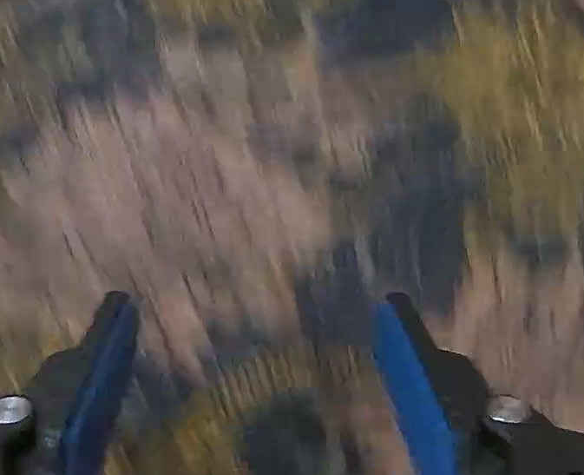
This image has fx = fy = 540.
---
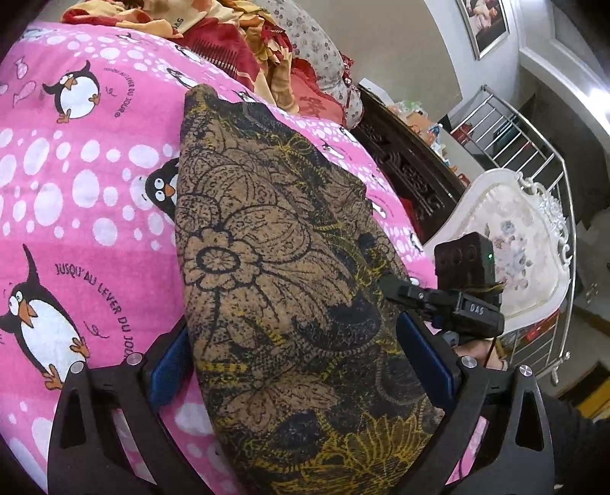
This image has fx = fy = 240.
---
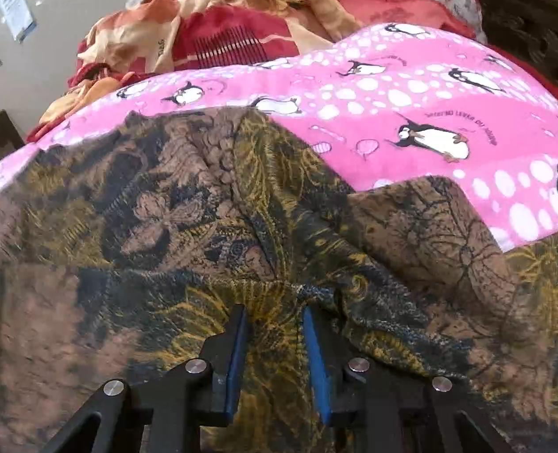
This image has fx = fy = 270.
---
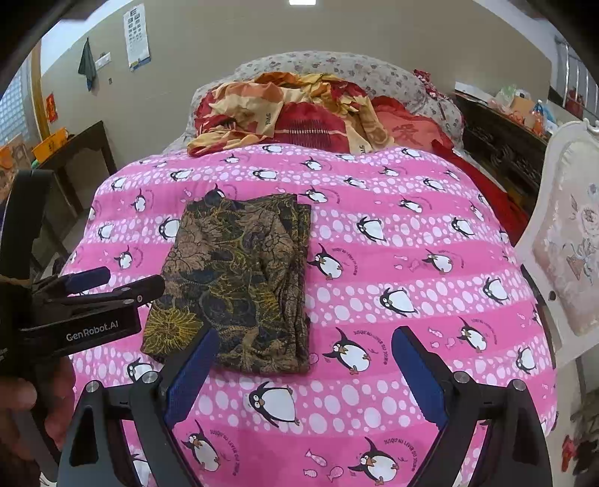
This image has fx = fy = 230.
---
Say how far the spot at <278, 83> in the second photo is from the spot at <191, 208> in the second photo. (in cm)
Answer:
72.4
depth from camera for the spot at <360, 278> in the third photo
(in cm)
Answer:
9.6
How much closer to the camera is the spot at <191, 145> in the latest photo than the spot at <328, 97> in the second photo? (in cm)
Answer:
24.0
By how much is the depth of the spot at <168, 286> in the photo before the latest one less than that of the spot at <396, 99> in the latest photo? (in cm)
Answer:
65.5
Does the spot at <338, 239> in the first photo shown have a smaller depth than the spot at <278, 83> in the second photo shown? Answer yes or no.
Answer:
Yes.
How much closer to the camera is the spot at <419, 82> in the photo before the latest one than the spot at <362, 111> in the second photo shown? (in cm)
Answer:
81.8
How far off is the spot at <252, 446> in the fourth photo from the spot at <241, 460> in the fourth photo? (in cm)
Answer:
2.2
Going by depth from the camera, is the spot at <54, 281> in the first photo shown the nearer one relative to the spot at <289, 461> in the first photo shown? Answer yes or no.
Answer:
No.
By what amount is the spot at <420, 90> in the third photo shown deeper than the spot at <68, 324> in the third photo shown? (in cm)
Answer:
5.8
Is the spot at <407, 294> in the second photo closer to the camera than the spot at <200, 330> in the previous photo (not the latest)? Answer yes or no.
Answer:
No.
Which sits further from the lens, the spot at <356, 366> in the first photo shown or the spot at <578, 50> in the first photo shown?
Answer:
spot at <578, 50> in the first photo shown
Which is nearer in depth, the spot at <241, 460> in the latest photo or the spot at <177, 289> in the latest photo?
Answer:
spot at <241, 460> in the latest photo
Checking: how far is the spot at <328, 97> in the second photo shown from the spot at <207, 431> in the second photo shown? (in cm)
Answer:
99.4
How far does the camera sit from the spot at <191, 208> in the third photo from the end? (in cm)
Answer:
9.4
